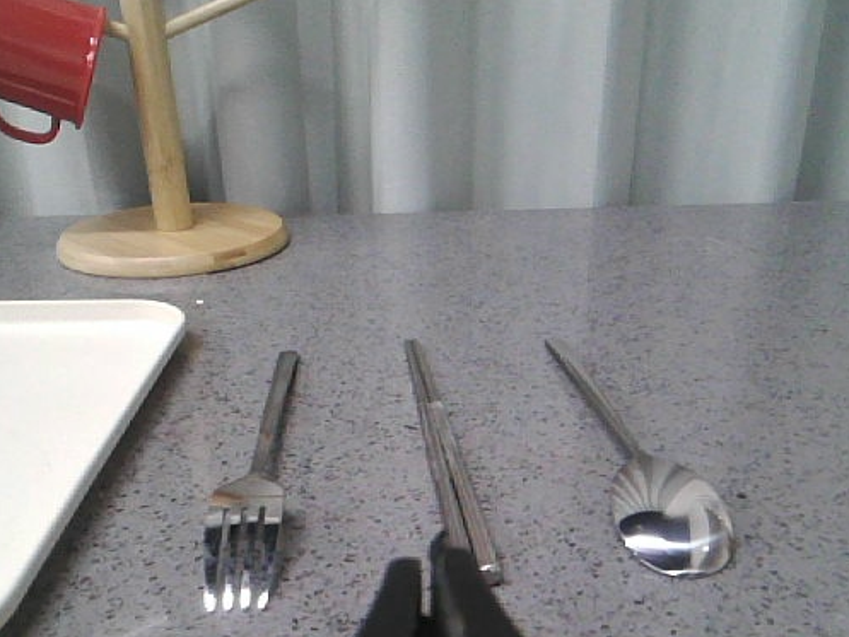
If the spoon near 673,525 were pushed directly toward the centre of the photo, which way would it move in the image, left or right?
left
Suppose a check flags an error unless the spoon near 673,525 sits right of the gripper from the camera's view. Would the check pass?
yes
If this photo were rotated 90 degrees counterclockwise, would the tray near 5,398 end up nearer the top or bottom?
bottom
